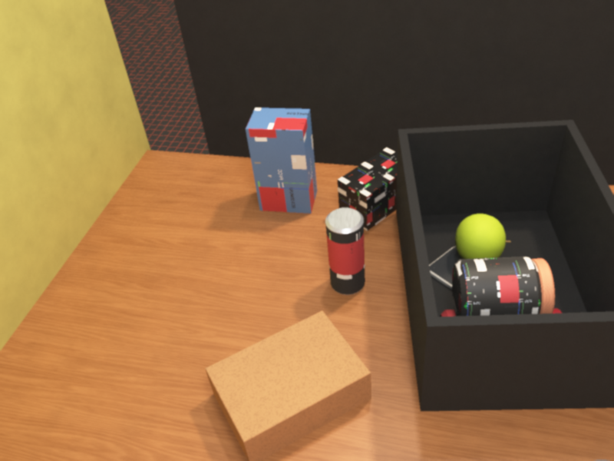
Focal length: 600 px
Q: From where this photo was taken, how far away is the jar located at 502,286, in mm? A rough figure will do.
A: 711
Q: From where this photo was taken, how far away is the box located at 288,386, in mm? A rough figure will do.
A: 733
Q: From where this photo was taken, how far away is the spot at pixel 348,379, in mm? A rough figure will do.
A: 732
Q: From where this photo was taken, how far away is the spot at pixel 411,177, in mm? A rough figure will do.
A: 834
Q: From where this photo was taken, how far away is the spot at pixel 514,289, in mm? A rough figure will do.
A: 710
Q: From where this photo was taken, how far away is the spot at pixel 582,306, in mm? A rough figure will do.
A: 854
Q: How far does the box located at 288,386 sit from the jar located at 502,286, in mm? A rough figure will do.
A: 281
